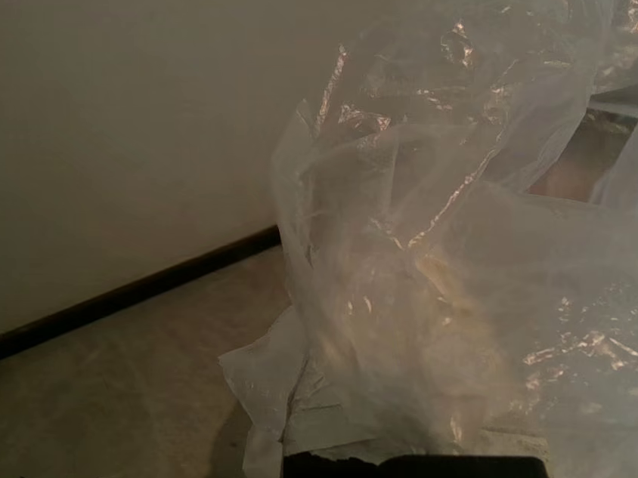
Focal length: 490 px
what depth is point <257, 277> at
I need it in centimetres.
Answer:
91.2
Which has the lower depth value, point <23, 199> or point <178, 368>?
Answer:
point <23, 199>
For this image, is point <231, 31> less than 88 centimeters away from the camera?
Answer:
yes
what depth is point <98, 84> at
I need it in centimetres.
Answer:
55.7
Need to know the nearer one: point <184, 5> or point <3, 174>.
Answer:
point <184, 5>
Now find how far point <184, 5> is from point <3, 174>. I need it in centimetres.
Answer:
31.8
